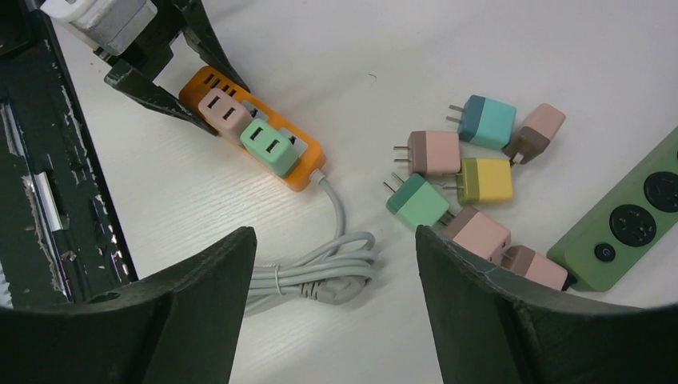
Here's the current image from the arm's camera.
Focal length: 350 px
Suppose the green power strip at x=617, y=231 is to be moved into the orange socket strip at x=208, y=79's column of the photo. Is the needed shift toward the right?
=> no
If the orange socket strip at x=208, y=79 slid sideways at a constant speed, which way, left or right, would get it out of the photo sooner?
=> left
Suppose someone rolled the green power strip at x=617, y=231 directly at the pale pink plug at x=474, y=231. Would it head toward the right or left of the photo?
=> left
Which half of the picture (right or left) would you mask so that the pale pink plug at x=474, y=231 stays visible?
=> left
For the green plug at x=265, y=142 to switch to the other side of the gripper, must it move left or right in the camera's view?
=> right
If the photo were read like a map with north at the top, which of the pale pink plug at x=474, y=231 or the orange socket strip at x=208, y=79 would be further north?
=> the orange socket strip
